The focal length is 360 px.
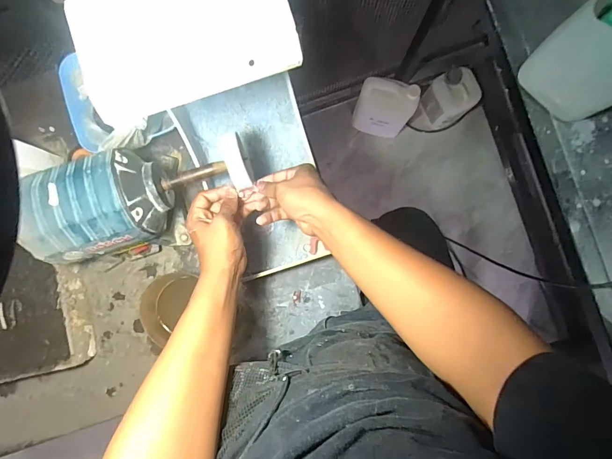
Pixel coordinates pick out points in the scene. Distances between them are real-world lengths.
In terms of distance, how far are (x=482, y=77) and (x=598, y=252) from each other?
72.0 centimetres

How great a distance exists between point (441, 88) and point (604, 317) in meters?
0.84

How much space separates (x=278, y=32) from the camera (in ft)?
1.04

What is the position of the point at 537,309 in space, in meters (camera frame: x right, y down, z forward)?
(0.820, 0.284, 1.267)

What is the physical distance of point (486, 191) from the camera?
1.32 meters

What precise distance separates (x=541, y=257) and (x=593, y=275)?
61.7cm

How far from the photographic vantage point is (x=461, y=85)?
1.16m

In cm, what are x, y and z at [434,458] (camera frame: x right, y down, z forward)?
(8.9, 15.8, 24.7)

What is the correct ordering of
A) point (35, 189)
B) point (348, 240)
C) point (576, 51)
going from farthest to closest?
point (576, 51) > point (35, 189) > point (348, 240)

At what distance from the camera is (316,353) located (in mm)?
424

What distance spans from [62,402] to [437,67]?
1299 mm

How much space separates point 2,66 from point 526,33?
35.93 inches

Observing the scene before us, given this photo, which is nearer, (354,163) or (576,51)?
(576,51)

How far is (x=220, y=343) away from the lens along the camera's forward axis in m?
0.42

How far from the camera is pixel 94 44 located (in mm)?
316

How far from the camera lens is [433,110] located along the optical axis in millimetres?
1286

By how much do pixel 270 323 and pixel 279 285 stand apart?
0.225 feet

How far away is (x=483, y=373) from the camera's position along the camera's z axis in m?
0.32

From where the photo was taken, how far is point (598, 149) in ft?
2.10

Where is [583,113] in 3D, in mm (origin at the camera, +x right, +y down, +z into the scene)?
(447, -188, 578)

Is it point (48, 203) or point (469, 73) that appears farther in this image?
point (469, 73)

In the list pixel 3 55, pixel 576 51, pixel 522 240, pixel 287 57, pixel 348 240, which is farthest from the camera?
pixel 522 240

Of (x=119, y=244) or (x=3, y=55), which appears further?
(x=3, y=55)
